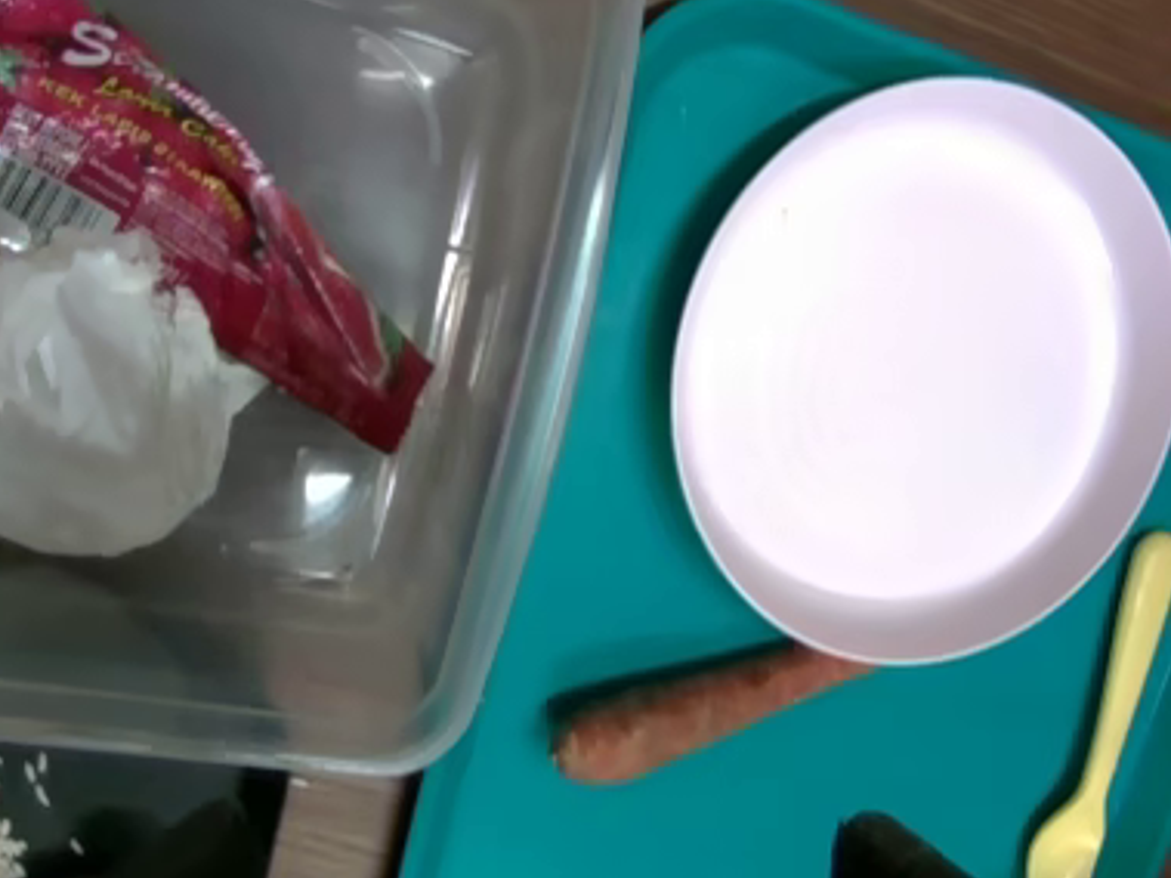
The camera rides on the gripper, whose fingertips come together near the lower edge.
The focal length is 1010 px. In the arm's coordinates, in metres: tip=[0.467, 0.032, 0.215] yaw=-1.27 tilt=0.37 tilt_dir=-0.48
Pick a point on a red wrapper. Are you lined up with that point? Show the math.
Red wrapper: pixel (180, 199)
Where the gripper would land: (358, 474)
Offset right in the picture ≈ -0.045 m
Offset up in the picture ≈ 0.076 m
Picture right, in the arm's axes = (cos(yaw), sin(yaw)) = (cos(-1.27), sin(-1.27)) = (0.296, -0.955)
Picture up, in the arm's axes = (-sin(yaw), cos(yaw)) = (0.955, 0.296)
Move = offset right × picture right + offset up × picture up = -0.045 × (0.296, -0.955) + 0.076 × (0.955, 0.296) = (0.059, 0.065) m
Target = tip + move = (0.467, 0.032) + (0.059, 0.065) = (0.526, 0.097) m
Length of the move = √(0.059² + 0.065²) = 0.088 m
Lined up (within 0.02 m)? 0.088 ≥ 0.02, so no
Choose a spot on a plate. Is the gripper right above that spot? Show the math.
Plate: pixel (925, 357)
Where the gripper would land: (358, 474)
Offset right in the picture ≈ 0.189 m
Offset up in the picture ≈ 0.032 m
Picture right, in the arm's axes = (cos(yaw), sin(yaw)) = (cos(-1.27), sin(-1.27)) = (0.296, -0.955)
Picture up, in the arm's axes = (-sin(yaw), cos(yaw)) = (0.955, 0.296)
Move = offset right × picture right + offset up × picture up = 0.189 × (0.296, -0.955) + 0.032 × (0.955, 0.296) = (0.087, -0.171) m
Target = tip + move = (0.467, 0.032) + (0.087, -0.171) = (0.554, -0.139) m
Length of the move = √(0.087² + (-0.171)²) = 0.192 m
Lined up (within 0.02 m)? 0.192 ≥ 0.02, so no
